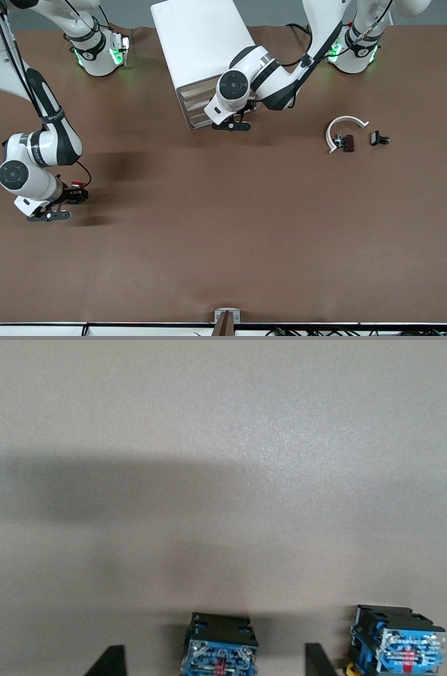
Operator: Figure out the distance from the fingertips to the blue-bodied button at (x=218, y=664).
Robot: 0.022 m
